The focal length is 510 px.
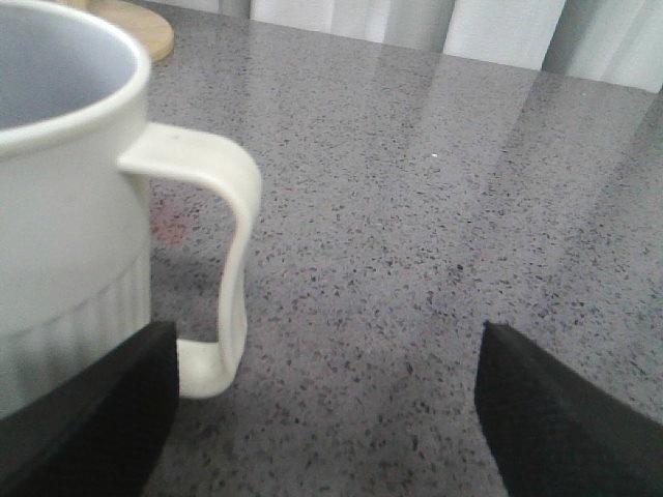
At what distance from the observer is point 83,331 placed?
0.11 m

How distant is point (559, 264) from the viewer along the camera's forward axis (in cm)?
24.4

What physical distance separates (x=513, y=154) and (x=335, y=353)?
21.4cm

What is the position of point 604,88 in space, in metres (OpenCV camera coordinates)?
(0.255, -0.137, 0.475)

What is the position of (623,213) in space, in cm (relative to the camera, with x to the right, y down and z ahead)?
(16.8, -1.3, 29.3)

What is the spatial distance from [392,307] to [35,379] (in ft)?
0.42

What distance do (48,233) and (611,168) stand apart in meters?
0.35

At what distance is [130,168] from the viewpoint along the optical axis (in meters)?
0.10

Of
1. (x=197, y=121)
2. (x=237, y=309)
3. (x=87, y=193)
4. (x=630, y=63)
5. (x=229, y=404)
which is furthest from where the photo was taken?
(x=630, y=63)

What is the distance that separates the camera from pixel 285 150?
0.952 feet

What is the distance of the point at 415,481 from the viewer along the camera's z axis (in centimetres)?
14.8

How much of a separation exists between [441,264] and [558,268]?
0.06 meters

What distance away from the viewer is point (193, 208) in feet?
0.77

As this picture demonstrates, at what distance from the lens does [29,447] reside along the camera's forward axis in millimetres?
65

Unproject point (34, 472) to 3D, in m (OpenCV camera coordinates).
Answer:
(-0.035, 0.028, 0.061)

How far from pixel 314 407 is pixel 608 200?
23.3 cm

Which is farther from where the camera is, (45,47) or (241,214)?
(45,47)

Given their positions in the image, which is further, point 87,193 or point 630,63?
point 630,63

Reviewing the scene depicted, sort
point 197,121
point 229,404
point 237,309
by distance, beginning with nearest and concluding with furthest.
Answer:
point 237,309 < point 229,404 < point 197,121

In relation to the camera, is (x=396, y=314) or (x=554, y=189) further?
(x=554, y=189)

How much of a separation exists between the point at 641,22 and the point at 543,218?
0.31 m

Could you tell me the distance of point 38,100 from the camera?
14.2 centimetres

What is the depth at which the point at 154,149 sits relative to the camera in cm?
10.5
